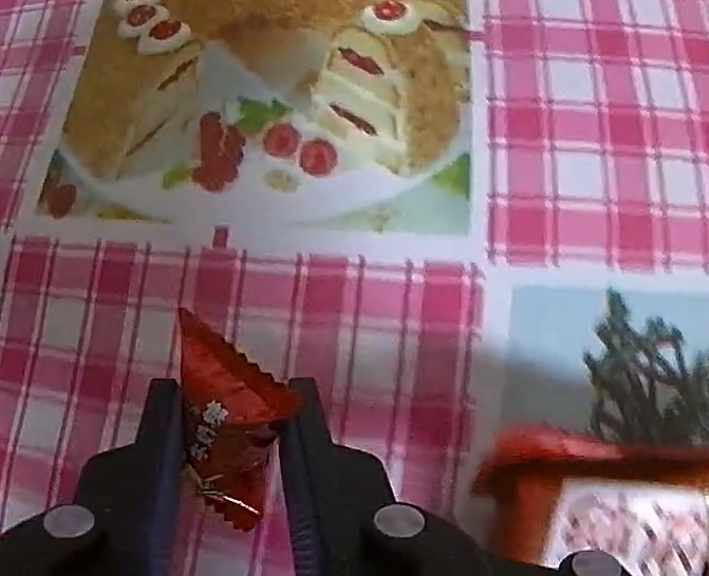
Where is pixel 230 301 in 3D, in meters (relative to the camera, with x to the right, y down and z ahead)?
(-0.028, 0.003, 0.148)

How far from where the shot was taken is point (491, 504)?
0.424 feet

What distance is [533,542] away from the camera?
10.4 cm

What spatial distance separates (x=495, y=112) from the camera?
154mm

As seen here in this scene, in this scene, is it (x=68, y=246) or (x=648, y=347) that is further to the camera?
(x=68, y=246)

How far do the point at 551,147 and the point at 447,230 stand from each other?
0.110 feet

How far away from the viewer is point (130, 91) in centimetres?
16.9

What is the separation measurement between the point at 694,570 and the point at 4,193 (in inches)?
7.58

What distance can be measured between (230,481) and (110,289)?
0.208 feet

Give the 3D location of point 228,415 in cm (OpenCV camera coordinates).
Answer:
(-2.1, 2.2, 11.0)

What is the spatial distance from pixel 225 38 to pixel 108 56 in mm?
38

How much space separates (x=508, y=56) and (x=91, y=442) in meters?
0.141

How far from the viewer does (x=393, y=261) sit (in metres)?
0.146

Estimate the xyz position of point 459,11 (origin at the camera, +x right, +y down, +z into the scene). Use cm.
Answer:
(3.1, -7.3, 16.4)

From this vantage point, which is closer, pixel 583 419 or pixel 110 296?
pixel 583 419

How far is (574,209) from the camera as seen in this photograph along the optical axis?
0.144 metres

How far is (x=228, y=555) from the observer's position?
13.2 cm

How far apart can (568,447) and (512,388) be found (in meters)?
0.028

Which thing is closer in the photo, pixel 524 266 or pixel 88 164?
pixel 524 266

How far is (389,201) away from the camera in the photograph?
0.150 metres

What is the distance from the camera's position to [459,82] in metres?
0.157
